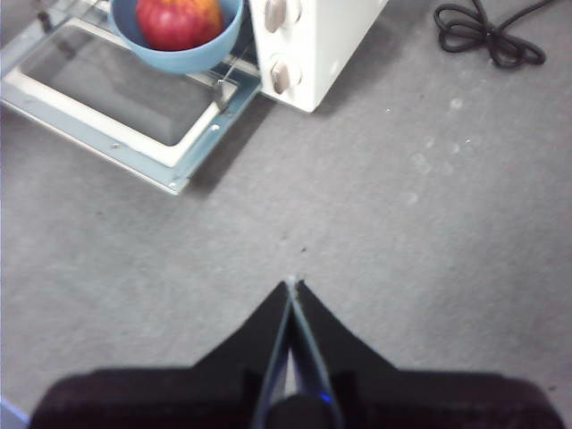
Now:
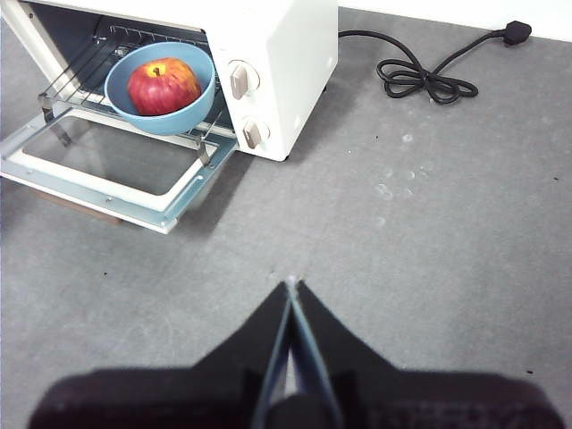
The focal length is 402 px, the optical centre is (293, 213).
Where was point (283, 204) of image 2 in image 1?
[305, 162]
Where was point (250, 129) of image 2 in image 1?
[280, 70]
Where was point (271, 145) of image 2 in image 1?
[300, 92]
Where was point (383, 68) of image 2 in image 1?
[442, 13]
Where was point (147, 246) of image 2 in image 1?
[148, 189]
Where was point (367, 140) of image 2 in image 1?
[410, 99]
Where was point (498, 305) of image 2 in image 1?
[528, 311]
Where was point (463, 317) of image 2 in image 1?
[488, 319]
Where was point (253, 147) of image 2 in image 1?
[280, 92]
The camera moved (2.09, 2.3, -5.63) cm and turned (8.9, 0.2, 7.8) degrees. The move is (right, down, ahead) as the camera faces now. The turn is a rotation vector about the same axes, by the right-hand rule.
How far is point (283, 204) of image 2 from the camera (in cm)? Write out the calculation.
Match in image 1: (305, 162)
Lens distortion: small
Without the rotation = (305, 162) rotated by (-8.9, -0.2, -7.8) degrees = (301, 223)
Shift in y = 223 − 204 = 19 px
Pixels from centre = 223 − 213 = 10 px
Depth = (focal length × move down − pixels from centre × move ahead) ÷ shift = (402 × 2.3 − 10 × (-5.63)) ÷ 19 = (924.6 − (-56.3)) ÷ 19 = 980.9 ÷ 19 = 51.6 cm
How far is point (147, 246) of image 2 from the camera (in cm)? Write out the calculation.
Match in image 1: (148, 189)
Lens distortion: small
Without the rotation = (148, 189) rotated by (-8.9, -0.2, -7.8) degrees = (148, 272)
Shift in y = 272 − 246 = 26 px
Pixels from centre = 272 − 213 = 59 px
Depth = (focal length × move down − pixels from centre × move ahead) ÷ shift = (402 × 2.3 − 59 × (-5.63)) ÷ 26 = (924.6 − (-332.17)) ÷ 26 = 1256.77 ÷ 26 = 48.3 cm
